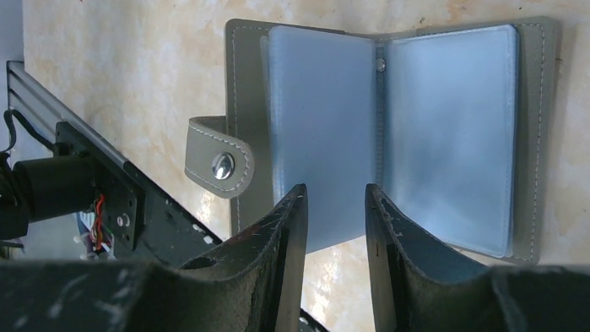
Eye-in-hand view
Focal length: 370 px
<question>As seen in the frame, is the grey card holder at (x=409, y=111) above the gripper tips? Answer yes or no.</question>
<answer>Yes.</answer>
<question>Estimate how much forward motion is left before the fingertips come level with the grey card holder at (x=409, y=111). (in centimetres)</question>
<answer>4.3 centimetres.</answer>
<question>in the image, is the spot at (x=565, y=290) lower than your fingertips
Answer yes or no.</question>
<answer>Yes.</answer>
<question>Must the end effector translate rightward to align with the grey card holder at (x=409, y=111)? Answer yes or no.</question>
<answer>Yes.</answer>
